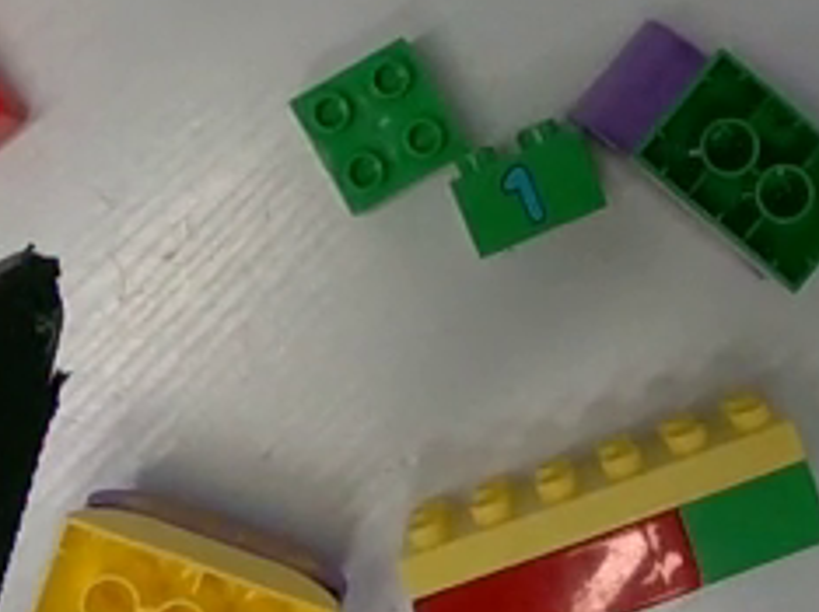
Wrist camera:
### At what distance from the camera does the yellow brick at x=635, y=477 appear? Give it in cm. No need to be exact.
It's roughly 31 cm from the lens.

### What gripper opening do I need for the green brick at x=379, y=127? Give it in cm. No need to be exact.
It measures about 3 cm.

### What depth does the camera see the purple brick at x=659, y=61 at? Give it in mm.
The camera is 325 mm from the purple brick at x=659, y=61.

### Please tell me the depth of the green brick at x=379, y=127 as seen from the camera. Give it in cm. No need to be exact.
About 32 cm.

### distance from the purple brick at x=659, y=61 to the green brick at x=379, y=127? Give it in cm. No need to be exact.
Close to 7 cm.

